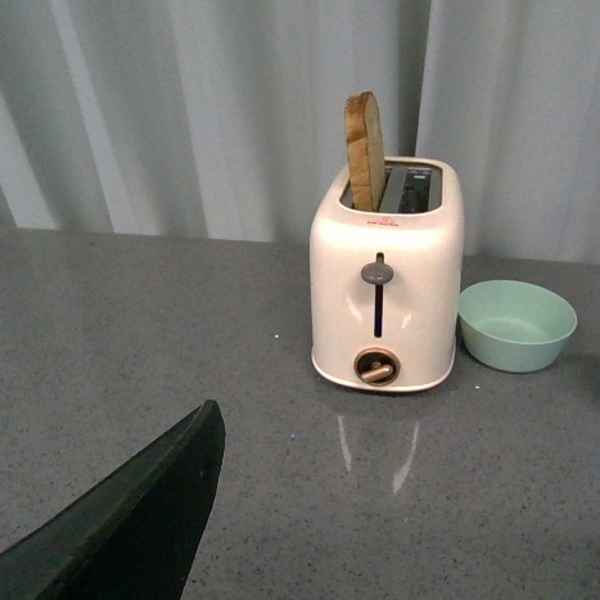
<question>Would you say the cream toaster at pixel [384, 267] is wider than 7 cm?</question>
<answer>yep</answer>
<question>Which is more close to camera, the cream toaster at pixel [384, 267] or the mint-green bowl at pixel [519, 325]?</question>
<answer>the cream toaster</answer>
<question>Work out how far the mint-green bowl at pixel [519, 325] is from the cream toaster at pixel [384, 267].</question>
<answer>approx. 0.246 m</answer>
